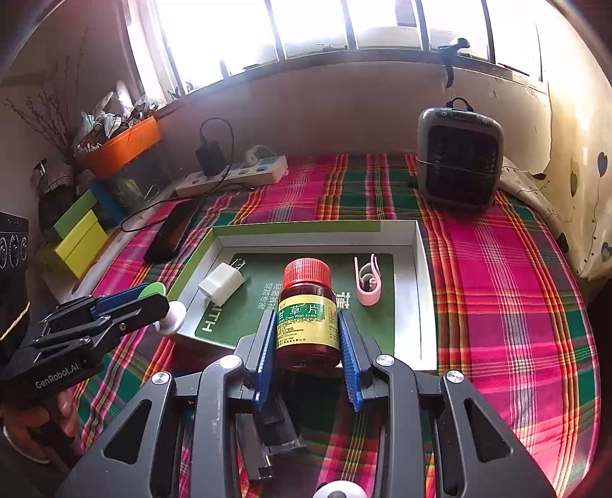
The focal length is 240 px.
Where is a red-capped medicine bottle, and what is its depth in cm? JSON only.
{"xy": [306, 332], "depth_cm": 9.9}
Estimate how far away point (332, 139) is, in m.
0.438
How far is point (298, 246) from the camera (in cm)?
27.2
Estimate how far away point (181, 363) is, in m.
0.194
